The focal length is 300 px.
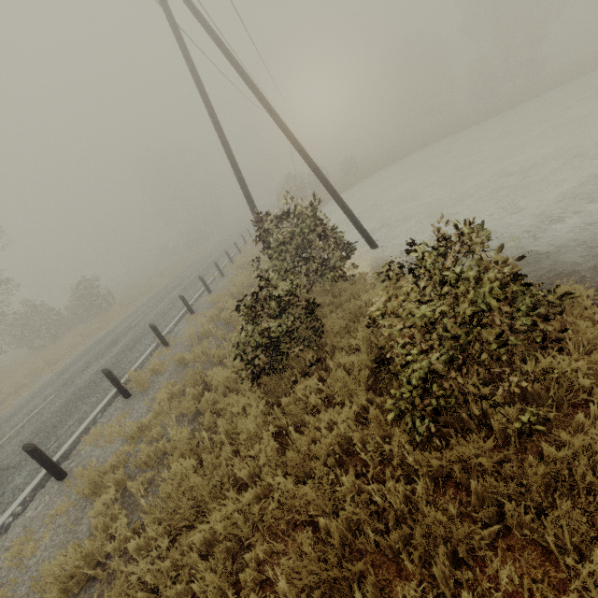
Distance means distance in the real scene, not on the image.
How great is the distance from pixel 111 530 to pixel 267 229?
21.0 feet

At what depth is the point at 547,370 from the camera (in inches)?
138

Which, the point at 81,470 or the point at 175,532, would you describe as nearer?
the point at 175,532

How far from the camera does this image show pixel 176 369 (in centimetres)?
884

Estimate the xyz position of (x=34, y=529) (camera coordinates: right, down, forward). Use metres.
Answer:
(-4.73, 4.11, 5.34)

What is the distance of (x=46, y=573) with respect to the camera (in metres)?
4.31

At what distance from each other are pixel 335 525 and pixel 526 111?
34621mm

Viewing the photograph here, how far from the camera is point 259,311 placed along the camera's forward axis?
5594 millimetres

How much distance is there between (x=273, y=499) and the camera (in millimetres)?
3938

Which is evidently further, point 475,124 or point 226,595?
point 475,124

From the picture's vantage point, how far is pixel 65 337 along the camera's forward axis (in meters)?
21.1

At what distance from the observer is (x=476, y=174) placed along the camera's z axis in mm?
15102

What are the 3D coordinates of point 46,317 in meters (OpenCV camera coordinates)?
(-19.02, 1.37, 22.50)

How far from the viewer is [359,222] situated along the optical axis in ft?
35.5

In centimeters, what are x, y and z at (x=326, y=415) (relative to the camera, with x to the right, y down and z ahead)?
(40, 171, 439)

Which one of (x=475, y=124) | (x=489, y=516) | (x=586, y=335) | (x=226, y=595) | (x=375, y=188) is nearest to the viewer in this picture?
(x=489, y=516)

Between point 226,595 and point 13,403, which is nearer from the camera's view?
point 226,595

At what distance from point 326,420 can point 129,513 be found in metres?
3.48

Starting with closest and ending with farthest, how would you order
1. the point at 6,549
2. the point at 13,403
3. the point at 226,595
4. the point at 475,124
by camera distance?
1. the point at 226,595
2. the point at 6,549
3. the point at 13,403
4. the point at 475,124

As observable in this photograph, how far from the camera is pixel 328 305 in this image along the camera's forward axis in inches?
323

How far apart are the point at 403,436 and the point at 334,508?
1160 mm

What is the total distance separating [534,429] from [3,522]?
894cm
